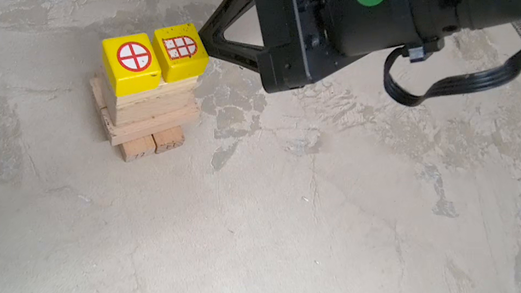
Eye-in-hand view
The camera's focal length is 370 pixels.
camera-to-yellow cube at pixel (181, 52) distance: 24 cm
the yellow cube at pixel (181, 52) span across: 3 cm
